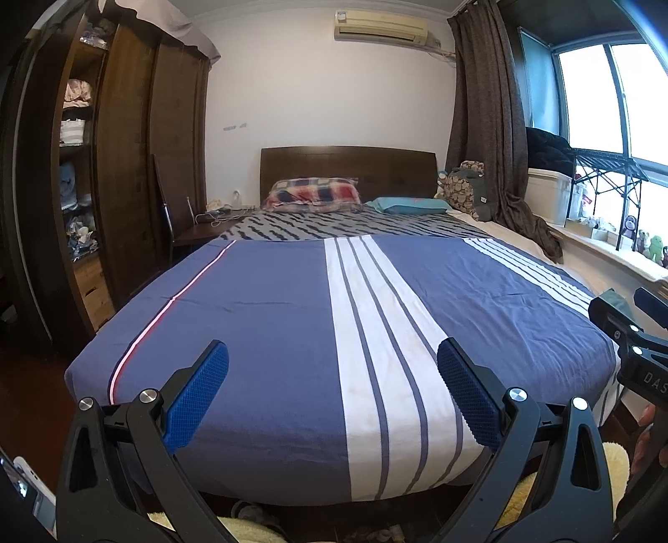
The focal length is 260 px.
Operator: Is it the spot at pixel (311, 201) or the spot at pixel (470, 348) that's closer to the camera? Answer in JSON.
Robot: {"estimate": "spot at pixel (470, 348)"}
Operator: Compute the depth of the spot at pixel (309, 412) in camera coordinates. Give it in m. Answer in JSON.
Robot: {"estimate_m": 0.29}
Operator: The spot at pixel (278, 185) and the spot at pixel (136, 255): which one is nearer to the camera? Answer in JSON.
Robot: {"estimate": "spot at pixel (136, 255)"}
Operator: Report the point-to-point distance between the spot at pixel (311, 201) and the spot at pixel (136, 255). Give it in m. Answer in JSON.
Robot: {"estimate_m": 1.20}
